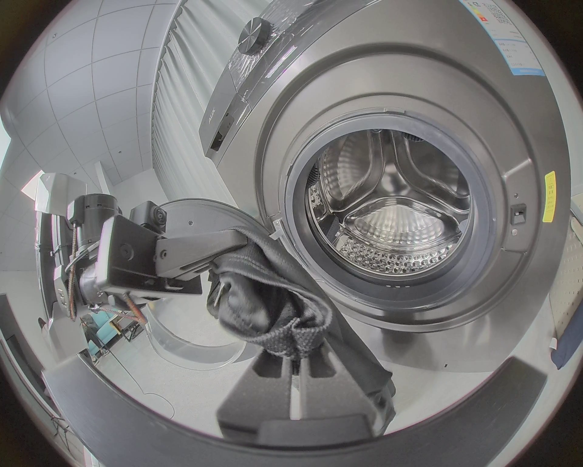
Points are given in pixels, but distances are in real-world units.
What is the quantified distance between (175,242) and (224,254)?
0.039m

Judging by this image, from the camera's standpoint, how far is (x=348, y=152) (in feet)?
1.467

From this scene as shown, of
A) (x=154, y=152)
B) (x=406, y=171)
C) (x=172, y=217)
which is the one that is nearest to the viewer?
(x=172, y=217)

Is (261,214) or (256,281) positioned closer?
(256,281)

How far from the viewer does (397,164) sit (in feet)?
1.185

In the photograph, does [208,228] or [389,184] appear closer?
[208,228]

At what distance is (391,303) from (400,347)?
174 mm

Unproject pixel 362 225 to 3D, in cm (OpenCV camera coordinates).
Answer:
(25.7, -2.6, 54.2)

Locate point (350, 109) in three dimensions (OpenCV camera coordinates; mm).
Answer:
(67, -143, 147)

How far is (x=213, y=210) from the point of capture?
29.9cm

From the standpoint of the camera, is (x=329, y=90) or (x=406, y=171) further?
(x=406, y=171)

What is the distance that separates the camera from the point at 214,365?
0.918 ft

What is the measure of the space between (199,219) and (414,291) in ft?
1.455

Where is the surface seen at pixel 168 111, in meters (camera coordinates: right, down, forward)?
(-1.552, -1.528, 1.331)

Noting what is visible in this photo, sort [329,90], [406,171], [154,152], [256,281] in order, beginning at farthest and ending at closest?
[154,152] → [406,171] → [329,90] → [256,281]

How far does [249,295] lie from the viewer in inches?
3.38

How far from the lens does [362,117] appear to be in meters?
0.140

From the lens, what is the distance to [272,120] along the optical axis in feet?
0.689

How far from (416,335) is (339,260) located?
24.8 cm

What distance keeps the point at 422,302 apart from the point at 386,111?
28.3 centimetres

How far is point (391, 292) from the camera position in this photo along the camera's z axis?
27.8 centimetres

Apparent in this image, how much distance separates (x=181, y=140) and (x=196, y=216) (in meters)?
1.919

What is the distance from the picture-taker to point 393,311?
25.6cm
